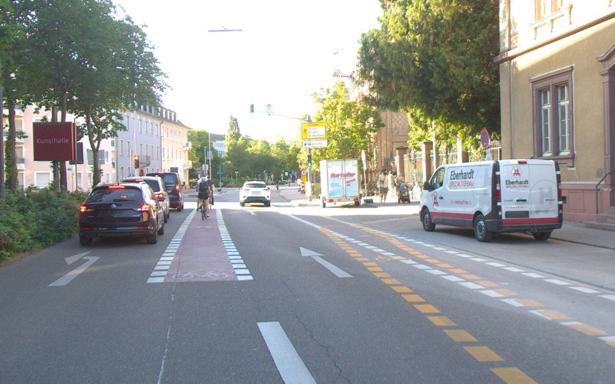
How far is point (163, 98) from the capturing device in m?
26.6

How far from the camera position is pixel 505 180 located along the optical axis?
15.3 metres

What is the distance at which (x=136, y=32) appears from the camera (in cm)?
2472

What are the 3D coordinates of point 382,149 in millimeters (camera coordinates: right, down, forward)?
(5438, -2927, 46747)

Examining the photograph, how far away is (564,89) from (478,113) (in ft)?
23.3

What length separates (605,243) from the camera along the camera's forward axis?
14.7 metres

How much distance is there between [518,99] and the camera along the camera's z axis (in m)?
23.6

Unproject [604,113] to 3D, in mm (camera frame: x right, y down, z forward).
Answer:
(8567, -2150, 18334)

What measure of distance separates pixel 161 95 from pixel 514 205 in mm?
20774

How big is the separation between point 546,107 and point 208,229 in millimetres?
12137

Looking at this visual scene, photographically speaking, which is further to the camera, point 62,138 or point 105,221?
point 62,138

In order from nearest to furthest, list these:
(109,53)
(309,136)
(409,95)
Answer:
(109,53), (409,95), (309,136)

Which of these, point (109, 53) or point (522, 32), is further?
point (522, 32)

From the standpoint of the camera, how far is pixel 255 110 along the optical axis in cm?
4373

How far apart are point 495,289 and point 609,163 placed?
10.9 meters

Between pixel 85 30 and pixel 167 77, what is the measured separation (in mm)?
11031

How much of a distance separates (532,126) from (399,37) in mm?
6447

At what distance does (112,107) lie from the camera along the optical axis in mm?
33829

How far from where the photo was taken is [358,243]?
52.7ft

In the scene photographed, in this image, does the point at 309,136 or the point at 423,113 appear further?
the point at 309,136

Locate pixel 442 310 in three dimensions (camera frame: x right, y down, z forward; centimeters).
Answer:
(164, 137, 780)

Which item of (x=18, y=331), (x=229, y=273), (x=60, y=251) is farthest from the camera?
(x=60, y=251)

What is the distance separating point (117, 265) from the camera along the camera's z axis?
474 inches
